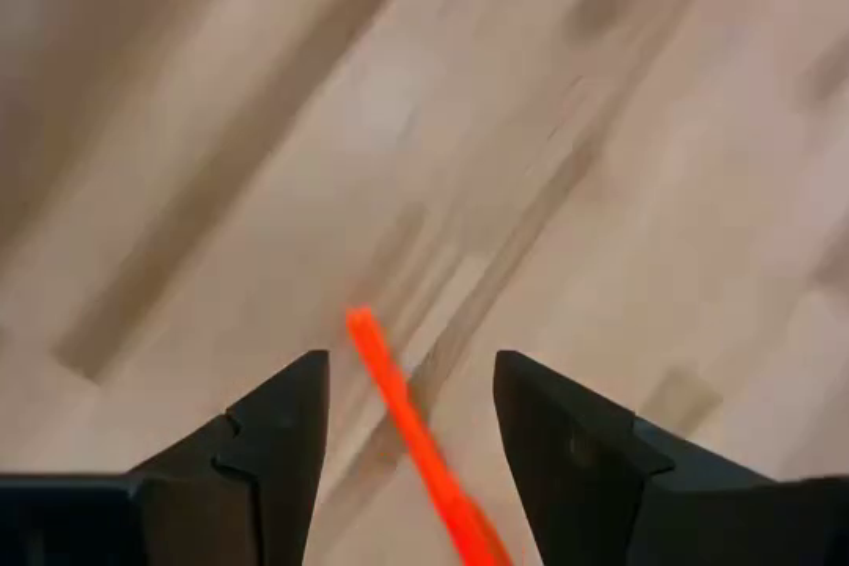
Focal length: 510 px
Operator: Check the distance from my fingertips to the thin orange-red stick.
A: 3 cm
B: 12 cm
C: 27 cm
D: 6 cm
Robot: B: 12 cm
